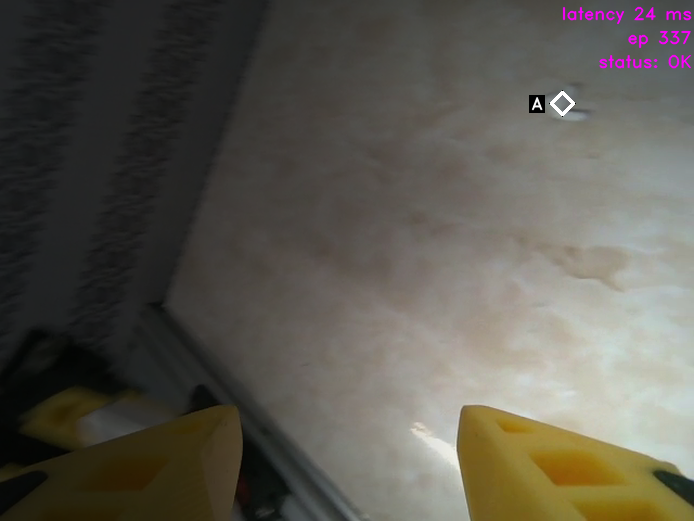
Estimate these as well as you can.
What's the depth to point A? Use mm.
319
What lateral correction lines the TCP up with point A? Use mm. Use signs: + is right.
163
